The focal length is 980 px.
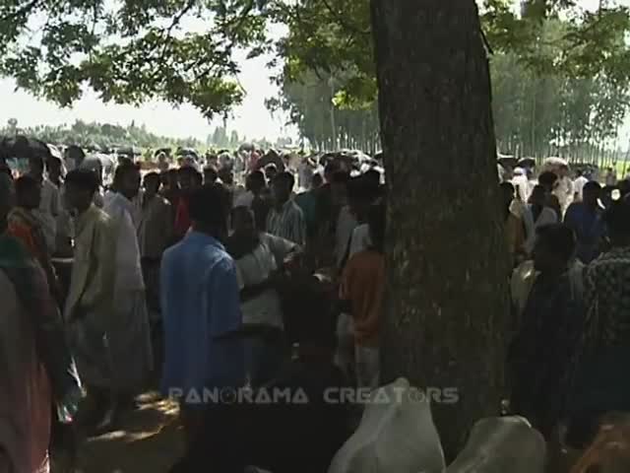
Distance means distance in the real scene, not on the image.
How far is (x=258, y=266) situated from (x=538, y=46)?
905 centimetres

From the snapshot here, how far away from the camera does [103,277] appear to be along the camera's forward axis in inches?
240

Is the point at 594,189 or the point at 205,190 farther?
the point at 594,189

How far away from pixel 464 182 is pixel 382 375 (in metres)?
1.01

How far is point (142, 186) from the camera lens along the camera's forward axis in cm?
895

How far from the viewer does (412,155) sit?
440 centimetres

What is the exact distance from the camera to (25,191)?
19.5 ft

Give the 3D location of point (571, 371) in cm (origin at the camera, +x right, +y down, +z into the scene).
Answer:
(108, 57, 414)

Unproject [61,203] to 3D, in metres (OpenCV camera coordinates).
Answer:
(-2.27, -0.30, 8.80)

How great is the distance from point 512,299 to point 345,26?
14.3 feet

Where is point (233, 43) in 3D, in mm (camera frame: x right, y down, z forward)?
(-864, -2048, 10445)

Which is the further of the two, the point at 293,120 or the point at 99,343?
the point at 293,120

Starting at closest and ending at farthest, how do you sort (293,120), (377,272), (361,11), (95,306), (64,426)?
(64,426) < (377,272) < (95,306) < (361,11) < (293,120)

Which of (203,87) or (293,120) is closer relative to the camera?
(203,87)

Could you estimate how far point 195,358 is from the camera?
4.41m

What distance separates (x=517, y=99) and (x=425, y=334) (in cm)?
4345

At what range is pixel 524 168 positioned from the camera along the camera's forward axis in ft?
58.0

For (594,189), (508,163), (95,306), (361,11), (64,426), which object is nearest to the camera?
(64,426)

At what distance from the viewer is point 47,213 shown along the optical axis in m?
8.60

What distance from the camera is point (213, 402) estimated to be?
411 centimetres

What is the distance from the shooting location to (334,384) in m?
3.53

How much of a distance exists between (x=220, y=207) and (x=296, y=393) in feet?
4.05

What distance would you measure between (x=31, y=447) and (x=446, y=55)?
2387 mm
